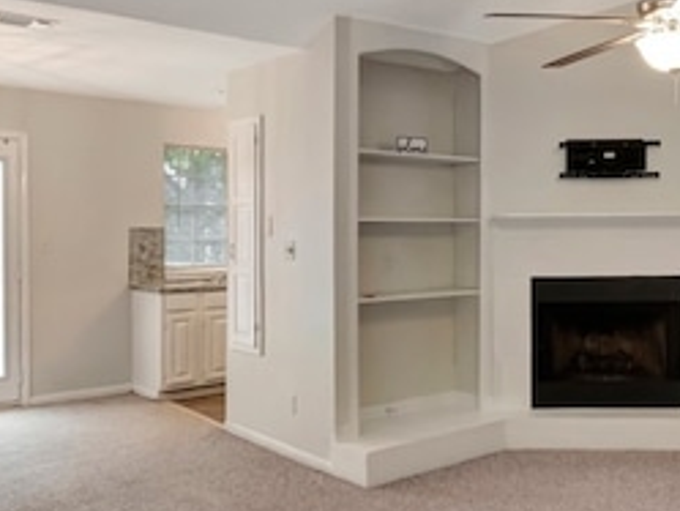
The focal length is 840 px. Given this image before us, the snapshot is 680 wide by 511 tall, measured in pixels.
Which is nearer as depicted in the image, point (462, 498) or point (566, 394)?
point (462, 498)

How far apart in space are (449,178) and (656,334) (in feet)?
6.12

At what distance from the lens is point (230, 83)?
6.51m

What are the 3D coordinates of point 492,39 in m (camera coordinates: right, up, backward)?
(1.07, 1.48, -5.77)

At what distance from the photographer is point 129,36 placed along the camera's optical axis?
561 cm

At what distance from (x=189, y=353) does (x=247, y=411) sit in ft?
6.21

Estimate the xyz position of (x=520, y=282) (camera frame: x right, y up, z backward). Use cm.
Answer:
(127, -19, -576)

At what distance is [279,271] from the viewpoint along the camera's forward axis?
19.0 feet

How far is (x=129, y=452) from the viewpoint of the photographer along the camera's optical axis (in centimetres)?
597

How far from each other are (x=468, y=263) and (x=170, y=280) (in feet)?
11.1

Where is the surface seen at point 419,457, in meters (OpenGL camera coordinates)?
(0.50, -1.24, -5.09)

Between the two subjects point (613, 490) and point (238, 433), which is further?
point (238, 433)

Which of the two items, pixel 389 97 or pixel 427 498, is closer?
pixel 427 498

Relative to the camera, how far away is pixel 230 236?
6428 millimetres

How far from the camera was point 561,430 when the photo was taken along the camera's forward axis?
17.9ft

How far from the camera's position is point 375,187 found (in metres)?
5.75

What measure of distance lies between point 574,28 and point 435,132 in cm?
121

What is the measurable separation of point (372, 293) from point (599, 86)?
211 centimetres

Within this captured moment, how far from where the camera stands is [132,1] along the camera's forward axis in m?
4.81

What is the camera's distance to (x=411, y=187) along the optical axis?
5.93 m

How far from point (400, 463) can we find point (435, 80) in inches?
109
